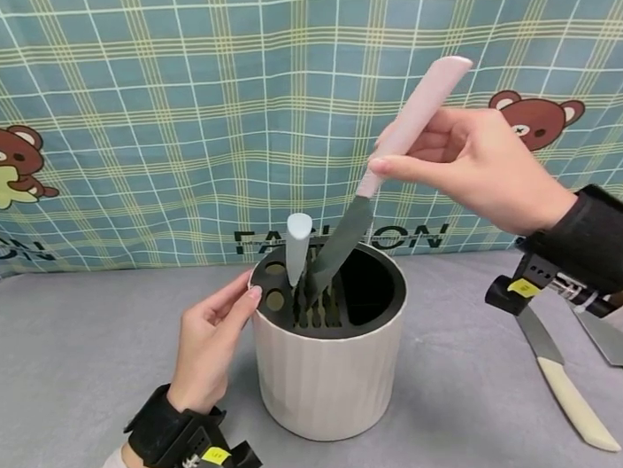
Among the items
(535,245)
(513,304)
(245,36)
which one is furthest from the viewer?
(245,36)

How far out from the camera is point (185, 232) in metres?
0.65

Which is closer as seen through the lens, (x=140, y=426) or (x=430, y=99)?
(x=430, y=99)

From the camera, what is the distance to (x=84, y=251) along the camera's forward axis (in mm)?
650

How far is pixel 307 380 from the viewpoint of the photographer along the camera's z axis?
1.199 ft

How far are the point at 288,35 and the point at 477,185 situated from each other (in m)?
0.28

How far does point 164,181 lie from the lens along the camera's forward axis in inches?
21.65

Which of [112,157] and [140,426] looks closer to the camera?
[140,426]

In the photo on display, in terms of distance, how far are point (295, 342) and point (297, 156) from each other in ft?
0.96

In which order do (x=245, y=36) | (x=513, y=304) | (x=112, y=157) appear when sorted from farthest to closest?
(x=112, y=157), (x=245, y=36), (x=513, y=304)

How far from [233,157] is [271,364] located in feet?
0.99

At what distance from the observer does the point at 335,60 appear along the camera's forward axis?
46.6cm

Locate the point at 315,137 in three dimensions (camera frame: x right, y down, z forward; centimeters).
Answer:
(0.3, -12.9, 52.6)

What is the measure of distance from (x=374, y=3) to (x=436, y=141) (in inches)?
8.39

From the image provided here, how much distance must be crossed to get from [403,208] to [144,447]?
48.1 cm

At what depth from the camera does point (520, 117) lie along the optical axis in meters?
0.53

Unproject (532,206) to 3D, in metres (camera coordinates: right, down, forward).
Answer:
(0.133, -0.017, 0.265)

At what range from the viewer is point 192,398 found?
0.32 meters

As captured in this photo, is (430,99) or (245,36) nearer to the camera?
(430,99)

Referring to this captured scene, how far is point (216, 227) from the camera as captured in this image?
0.64 meters

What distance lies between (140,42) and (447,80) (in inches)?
12.29

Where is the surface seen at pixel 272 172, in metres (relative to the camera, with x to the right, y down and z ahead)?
(-0.054, -0.089, 0.566)

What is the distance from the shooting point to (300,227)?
0.930 feet
